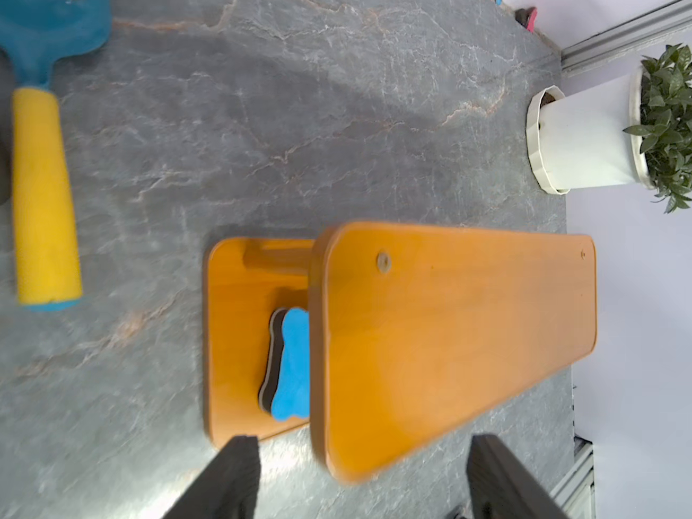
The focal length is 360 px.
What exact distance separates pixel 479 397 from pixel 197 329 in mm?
178

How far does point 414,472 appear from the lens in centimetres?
37.2

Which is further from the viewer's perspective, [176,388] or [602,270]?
[602,270]

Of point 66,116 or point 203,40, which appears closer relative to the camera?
point 66,116

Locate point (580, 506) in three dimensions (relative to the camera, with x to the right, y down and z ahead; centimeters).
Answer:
(44.0, 43.1, 66.1)

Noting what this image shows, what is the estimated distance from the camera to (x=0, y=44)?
175 millimetres

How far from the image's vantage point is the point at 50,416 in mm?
195

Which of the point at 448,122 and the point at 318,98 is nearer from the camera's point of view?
the point at 318,98

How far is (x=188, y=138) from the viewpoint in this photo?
9.32 inches

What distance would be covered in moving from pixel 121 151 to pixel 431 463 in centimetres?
39.0

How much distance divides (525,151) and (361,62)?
334 millimetres

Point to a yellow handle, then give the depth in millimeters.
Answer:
[33, 159], 176 millimeters

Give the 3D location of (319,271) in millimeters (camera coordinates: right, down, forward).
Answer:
(-9, 4, 132)

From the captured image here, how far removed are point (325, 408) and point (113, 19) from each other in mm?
238

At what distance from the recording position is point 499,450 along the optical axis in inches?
3.15

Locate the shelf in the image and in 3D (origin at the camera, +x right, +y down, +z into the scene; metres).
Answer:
[451,324], at (0.053, 0.030, 0.177)

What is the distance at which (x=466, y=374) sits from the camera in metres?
0.185

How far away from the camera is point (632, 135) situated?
42.7cm

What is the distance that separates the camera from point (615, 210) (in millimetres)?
628
